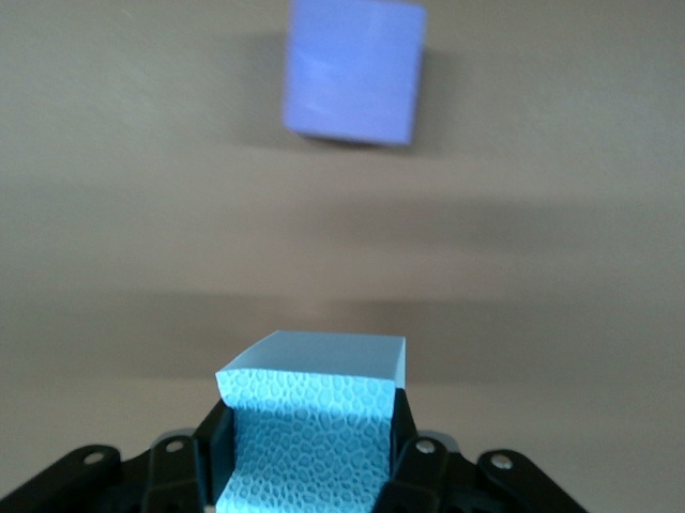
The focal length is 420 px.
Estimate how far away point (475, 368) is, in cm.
29.7
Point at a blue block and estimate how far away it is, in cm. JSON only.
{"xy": [320, 422], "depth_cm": 13.6}
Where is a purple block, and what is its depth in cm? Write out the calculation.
Pixel: (355, 70)
Endpoints: (286, 63), (420, 75)
Apparent size = sqrt((420 - 286)**2 + (75 - 63)**2) = 135 px
True size ~ 6.4 cm
Distance from the camera = focal length * true size / apparent size = 420 * 6.4 / 135 = 19.9 cm
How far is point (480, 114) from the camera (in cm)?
25.6
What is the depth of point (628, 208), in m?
0.273
